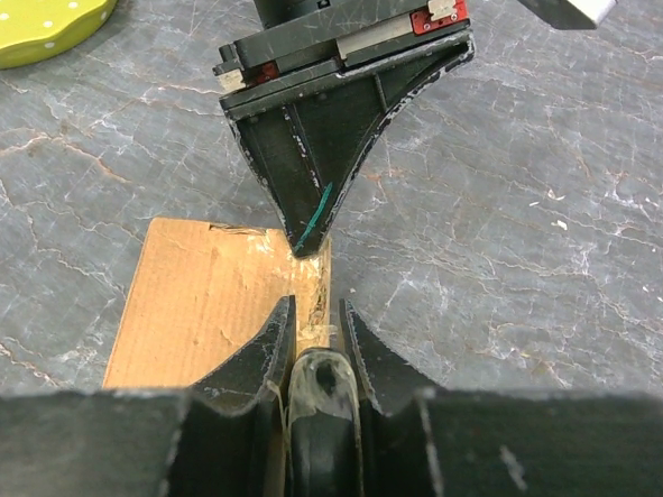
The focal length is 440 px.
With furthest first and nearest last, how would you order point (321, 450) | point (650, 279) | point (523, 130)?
point (523, 130)
point (650, 279)
point (321, 450)

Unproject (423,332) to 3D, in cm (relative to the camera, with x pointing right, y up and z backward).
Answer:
(5.5, -5.0, -26.1)

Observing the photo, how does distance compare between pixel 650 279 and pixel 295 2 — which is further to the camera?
pixel 650 279

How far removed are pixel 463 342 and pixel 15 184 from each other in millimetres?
308

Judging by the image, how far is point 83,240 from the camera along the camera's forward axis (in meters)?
0.273

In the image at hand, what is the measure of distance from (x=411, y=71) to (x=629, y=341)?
22.1 cm

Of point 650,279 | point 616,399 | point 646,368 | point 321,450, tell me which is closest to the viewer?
point 616,399

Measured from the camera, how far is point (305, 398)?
0.087 meters

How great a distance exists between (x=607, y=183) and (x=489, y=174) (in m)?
0.089

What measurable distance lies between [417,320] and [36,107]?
0.315 meters

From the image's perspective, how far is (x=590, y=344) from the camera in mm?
265

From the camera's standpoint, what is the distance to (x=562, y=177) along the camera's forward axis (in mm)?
324

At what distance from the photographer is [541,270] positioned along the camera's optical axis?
0.939ft

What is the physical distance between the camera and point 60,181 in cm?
29.2

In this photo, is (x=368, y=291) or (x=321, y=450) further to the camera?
(x=368, y=291)

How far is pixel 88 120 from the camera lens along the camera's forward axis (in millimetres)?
318

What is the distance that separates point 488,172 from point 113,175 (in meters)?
0.265

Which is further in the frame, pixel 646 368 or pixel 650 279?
pixel 650 279

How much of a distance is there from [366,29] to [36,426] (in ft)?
0.526

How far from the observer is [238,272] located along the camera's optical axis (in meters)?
0.218

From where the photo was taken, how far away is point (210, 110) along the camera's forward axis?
330 millimetres

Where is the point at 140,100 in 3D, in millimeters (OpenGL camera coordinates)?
(-145, 113, -330)

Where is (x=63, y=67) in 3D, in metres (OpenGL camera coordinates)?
(-0.212, 0.143, -0.341)
